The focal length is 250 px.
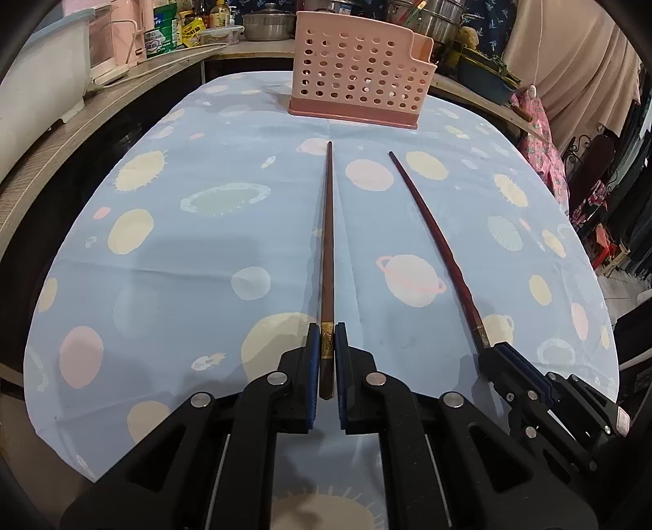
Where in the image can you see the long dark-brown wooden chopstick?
[327,245]

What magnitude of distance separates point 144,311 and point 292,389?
0.12m

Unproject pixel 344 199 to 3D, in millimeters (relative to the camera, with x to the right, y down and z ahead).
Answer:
(14, -53, 200)

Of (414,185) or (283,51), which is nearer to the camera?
(414,185)

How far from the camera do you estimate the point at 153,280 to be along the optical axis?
0.14 m

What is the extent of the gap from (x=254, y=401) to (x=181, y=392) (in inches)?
2.97

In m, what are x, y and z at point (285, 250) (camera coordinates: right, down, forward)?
(-0.028, -0.009, 0.166)

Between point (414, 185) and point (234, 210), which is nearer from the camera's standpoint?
point (234, 210)

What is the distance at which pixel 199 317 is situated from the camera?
0.13 meters

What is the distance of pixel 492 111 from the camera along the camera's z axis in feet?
1.67

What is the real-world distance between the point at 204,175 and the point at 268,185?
64mm

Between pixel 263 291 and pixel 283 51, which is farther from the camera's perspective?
pixel 283 51

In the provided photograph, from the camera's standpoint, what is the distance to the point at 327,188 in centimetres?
20.2

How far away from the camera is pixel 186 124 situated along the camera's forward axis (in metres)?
0.25

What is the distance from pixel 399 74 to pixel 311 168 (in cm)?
18.7

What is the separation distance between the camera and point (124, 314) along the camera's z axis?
122 mm

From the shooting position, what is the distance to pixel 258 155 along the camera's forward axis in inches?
8.70

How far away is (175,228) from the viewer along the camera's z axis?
0.536 ft
